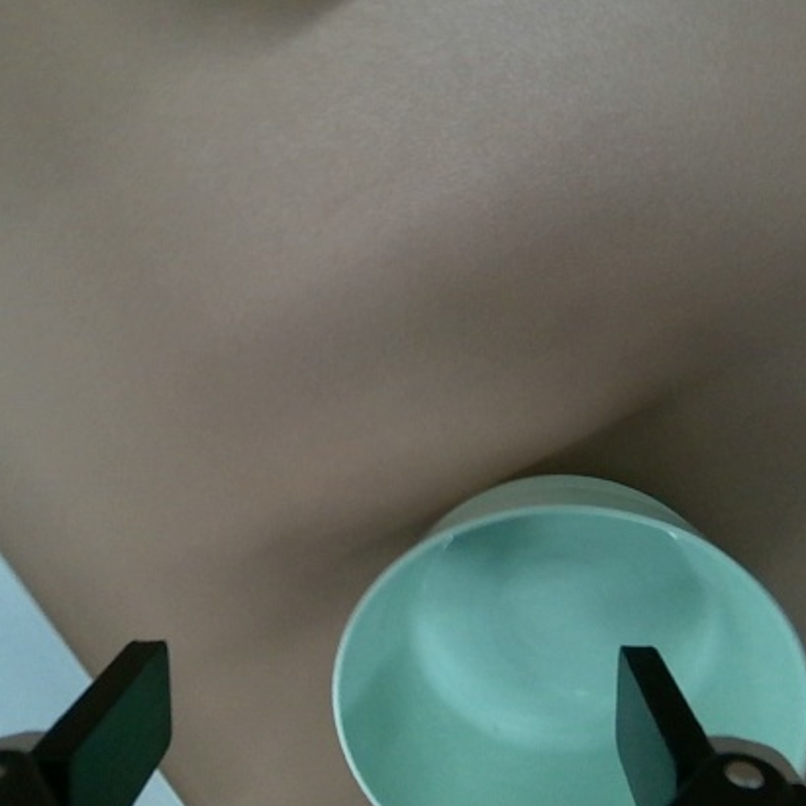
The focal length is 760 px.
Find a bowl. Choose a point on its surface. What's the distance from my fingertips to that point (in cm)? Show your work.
Where the fingertips would meet: at (397, 658), depth ≈ 16.4 cm
Bowl: at (577, 667), depth ≈ 22.9 cm
Ahead = object depth - fingertip depth = 22.9 - 16.4 = 6.5 cm
Right of the fingertips ≈ 5.0 cm
Down from the fingertips ≈ 2.7 cm
Straight-line distance = √(ahead² + right² + down²) = √(6.5² + 5.0² + 2.7²) = 8.6 cm
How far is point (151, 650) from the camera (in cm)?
14.3
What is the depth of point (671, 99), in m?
0.18
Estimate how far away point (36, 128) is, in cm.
19.9
